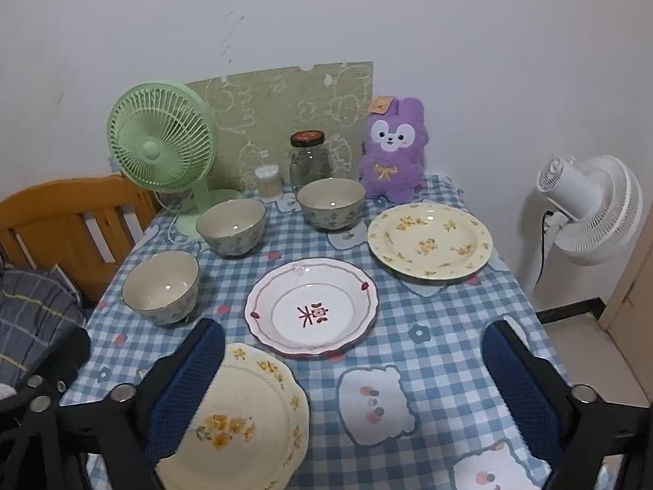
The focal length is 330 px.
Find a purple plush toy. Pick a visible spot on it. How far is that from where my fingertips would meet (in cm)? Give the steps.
Where the fingertips would meet: at (355, 322), depth ≈ 12.9 cm
Purple plush toy: at (396, 136), depth ≈ 64.1 cm
Ahead = object depth - fingertip depth = 64.1 - 12.9 = 51.2 cm
Right of the fingertips ≈ 8.5 cm
Down from the fingertips ≈ -22.3 cm
Distance = √(ahead² + right² + down²) = √(51.2² + 8.5² + (-22.3)²) = 56.5 cm
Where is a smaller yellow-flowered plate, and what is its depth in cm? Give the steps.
Position in the image: (425, 241)
Opposite edges: (368, 239), (492, 242)
Size in the image = √((492 - 368)² + (242 - 239)²) = 124 px
Real size ≈ 20.2 cm
Distance from the camera = focal length × real size / size in the image = 330 × 20.2 / 124 = 53.8 cm
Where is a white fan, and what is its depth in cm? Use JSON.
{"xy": [593, 194], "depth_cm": 62.4}
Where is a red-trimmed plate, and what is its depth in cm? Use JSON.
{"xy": [311, 307], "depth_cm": 44.9}
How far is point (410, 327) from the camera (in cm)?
41.8
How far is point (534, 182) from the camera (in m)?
0.83
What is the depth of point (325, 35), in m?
0.60
